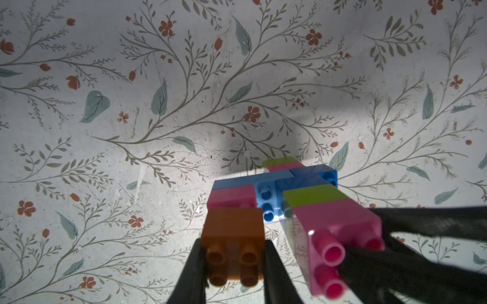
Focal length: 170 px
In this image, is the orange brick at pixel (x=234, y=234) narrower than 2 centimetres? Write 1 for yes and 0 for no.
0
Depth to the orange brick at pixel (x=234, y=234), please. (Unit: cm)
I'd estimate 8.3 centimetres.
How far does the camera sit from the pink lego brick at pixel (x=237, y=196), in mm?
The pink lego brick at pixel (x=237, y=196) sits about 111 millimetres away.
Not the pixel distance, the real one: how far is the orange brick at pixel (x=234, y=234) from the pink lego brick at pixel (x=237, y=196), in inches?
Roughly 1.2 inches in a straight line.
